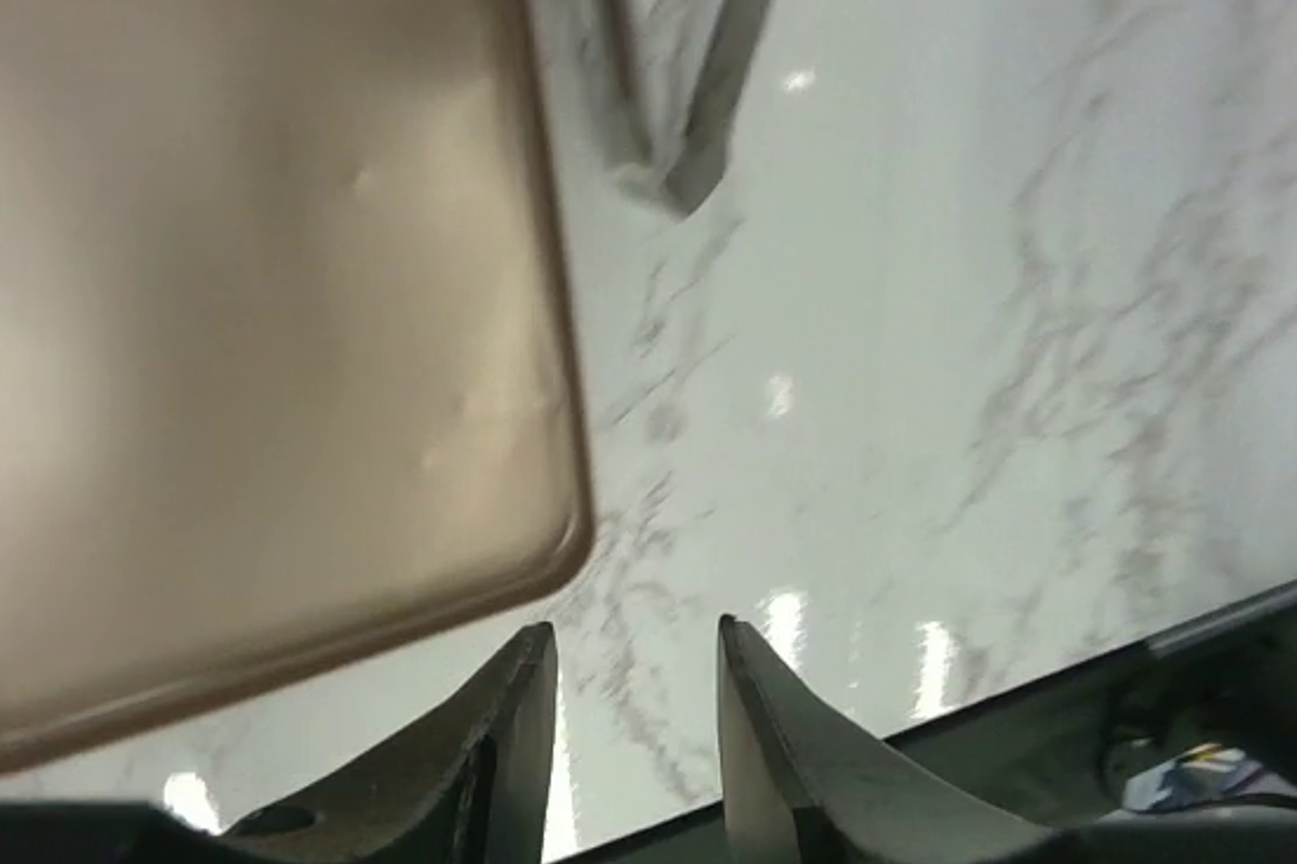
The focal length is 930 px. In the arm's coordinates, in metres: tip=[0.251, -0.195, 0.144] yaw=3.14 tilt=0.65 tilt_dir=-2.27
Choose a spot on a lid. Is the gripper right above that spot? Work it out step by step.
Lid: pixel (205, 318)
Spot straight below the gripper: (433, 437)
Gap right in the image ≈ -0.052 m
Gap up in the image ≈ 0.037 m
Image right, in the arm's axes = (cos(yaw), sin(yaw)) = (cos(3.14), sin(3.14)) = (-1.000, 0.002)
Image up, in the arm's axes = (-sin(yaw), cos(yaw)) = (-0.002, -1.000)
Move = gap right · image right + gap up · image up = -0.052 · (-1.000, 0.002) + 0.037 · (-0.002, -1.000) = (0.052, -0.037) m
New position = tip + move = (0.251, -0.195) + (0.052, -0.037) = (0.303, -0.232) m
Distance to move = √(0.052² + (-0.037)²) = 0.064 m
Lined up (within 0.02 m)? 0.064 ≥ 0.02, so no
